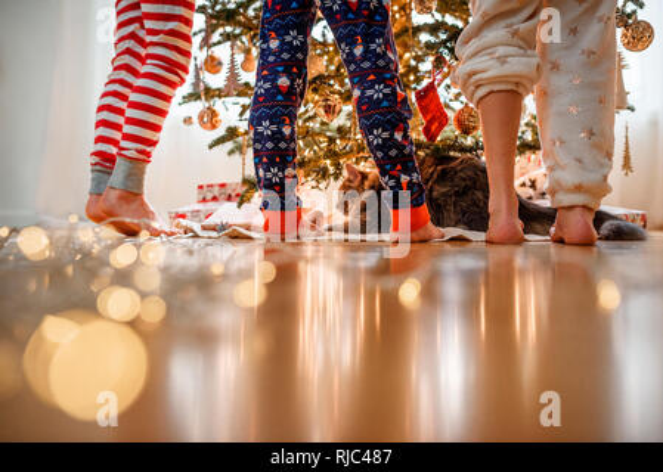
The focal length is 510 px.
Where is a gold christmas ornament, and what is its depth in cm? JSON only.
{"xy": [626, 155], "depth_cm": 134.5}
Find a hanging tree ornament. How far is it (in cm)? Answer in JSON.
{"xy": [433, 103], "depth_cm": 106.6}
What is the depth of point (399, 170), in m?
0.752
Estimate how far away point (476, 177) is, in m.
1.195
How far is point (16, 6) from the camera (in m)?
1.990
